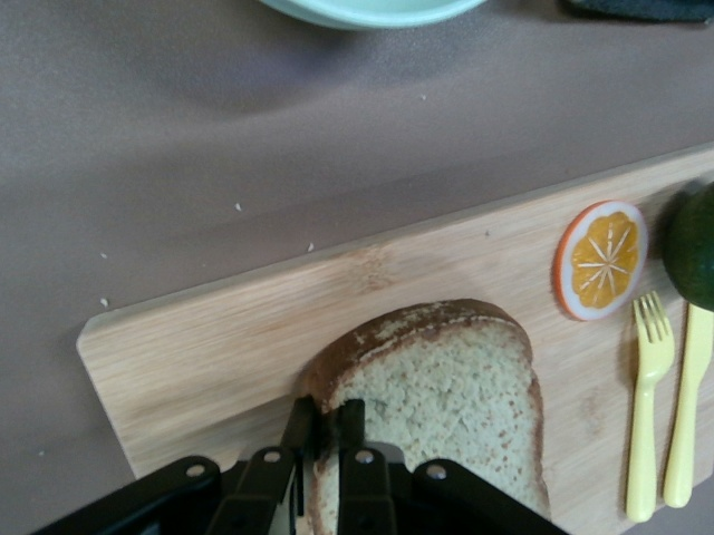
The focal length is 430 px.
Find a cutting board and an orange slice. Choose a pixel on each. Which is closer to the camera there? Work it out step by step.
Cutting board: pixel (194, 368), depth ≈ 14.7 cm
Orange slice: pixel (600, 255), depth ≈ 20.0 cm
Depths: 14.7 < 20.0
Closer: cutting board
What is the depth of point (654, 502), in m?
0.270
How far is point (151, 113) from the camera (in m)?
0.136
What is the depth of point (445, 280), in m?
0.176
